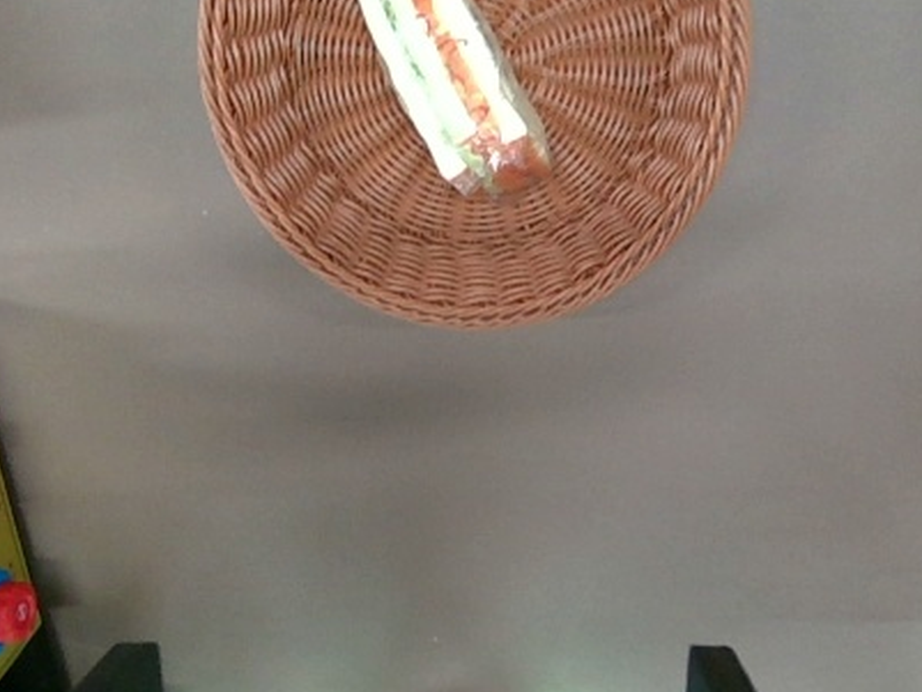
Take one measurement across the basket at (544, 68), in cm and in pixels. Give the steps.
Real size: about 29.1 cm
Endpoints: (201, 68), (748, 68)
Apparent size = 748 - 201 = 547 px
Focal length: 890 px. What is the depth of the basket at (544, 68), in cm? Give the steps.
Depth = focal length * real size / apparent size = 890 * 29.1 / 547 = 47.3 cm
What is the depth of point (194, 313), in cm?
58.7
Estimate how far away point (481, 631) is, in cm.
68.0
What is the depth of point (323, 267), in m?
0.518
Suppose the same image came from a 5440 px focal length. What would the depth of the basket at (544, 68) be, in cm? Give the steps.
Depth = focal length * real size / apparent size = 5440 * 29.1 / 547 = 289.4 cm
